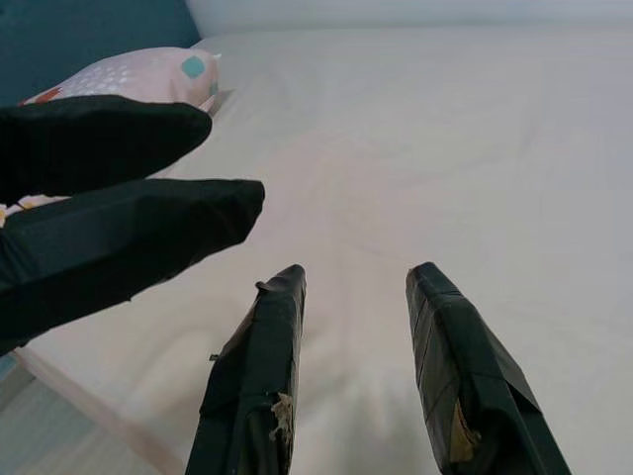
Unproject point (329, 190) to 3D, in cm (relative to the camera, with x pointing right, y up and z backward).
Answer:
(1.6, 5.5, -51.4)

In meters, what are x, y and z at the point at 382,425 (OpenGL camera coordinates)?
(0.049, -0.146, -0.305)

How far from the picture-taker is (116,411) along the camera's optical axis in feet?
1.26

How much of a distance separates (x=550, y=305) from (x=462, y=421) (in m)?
0.32

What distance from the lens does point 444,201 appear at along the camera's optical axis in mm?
451

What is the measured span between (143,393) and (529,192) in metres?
0.45

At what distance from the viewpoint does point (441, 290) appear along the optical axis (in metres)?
0.09

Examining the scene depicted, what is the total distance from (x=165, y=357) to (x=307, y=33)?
2.524 ft

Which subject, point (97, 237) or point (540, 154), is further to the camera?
point (540, 154)

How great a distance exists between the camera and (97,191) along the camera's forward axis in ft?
0.31

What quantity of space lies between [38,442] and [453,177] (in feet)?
3.35

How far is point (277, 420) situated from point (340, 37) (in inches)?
35.76

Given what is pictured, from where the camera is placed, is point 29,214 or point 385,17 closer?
point 29,214

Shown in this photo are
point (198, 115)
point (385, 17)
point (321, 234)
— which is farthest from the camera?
point (385, 17)

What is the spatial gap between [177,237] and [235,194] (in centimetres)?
2.1

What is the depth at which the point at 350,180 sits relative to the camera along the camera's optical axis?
51.6 cm

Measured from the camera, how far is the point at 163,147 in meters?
0.14

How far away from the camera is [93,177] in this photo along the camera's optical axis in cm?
13.9

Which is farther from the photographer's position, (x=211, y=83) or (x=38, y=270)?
(x=211, y=83)

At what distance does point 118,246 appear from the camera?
8.2 cm

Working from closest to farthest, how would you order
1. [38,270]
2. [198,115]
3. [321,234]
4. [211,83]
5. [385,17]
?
[38,270]
[198,115]
[321,234]
[211,83]
[385,17]

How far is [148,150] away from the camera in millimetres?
143

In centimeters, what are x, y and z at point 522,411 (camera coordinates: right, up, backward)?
(3.2, -2.8, -6.3)
